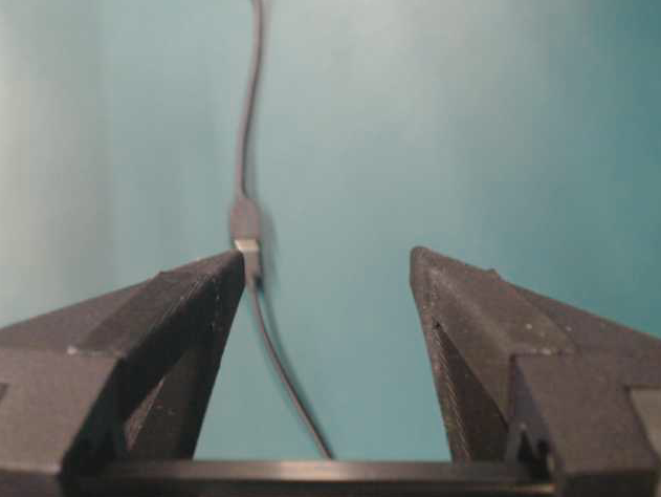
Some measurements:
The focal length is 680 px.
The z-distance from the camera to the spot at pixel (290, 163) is 40.0 centimetres.
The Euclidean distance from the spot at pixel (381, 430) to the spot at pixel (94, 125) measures 24.9 centimetres.
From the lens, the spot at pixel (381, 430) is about 32.9 centimetres away.
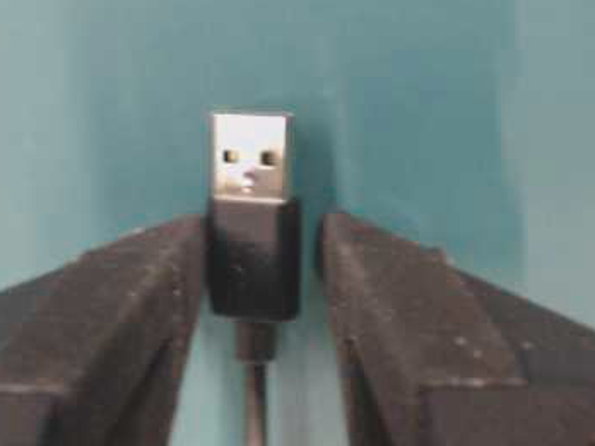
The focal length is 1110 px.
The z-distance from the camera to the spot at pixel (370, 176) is 15.8 centimetres.
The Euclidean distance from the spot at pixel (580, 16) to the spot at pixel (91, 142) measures 6.9 centimetres.
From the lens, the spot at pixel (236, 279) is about 16.2 centimetres away.
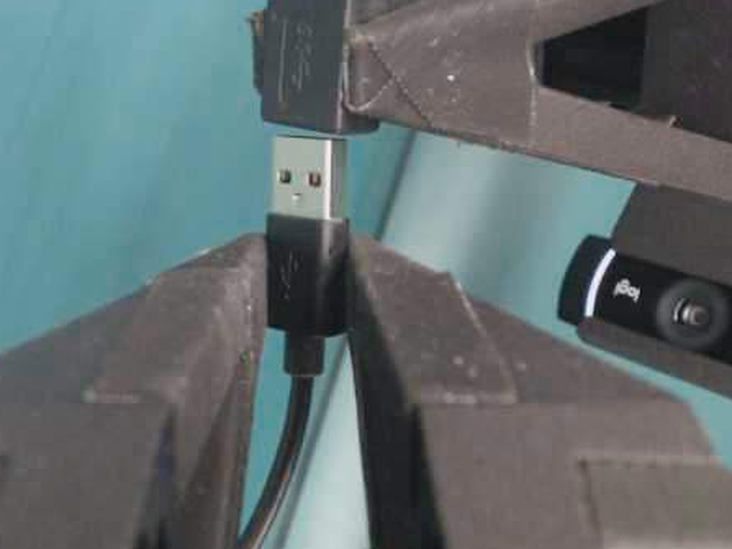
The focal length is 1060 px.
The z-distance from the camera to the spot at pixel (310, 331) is 15.8 centimetres.
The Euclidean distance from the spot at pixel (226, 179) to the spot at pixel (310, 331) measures 31.0 centimetres.
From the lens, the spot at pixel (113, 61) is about 37.6 centimetres away.
